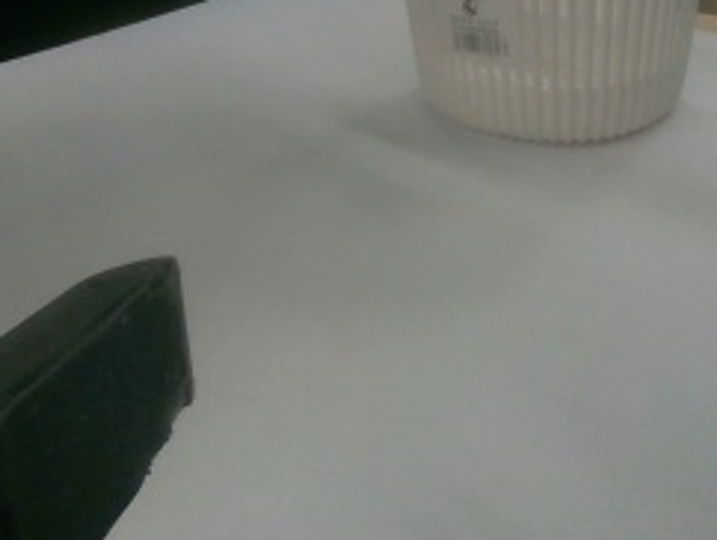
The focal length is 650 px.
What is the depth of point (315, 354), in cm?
22.4
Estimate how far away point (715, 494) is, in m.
0.17
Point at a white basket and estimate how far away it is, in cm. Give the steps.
Position in the image: (555, 13)
Edge pixels: (407, 10), (697, 10)
Size in pixels = 697 − 407 = 290 px
Actual size ≈ 14.4 cm
Depth = focal length × actual size ÷ size in pixels = 650 × 14.4 ÷ 290 = 32.3 cm
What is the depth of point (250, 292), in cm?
25.4
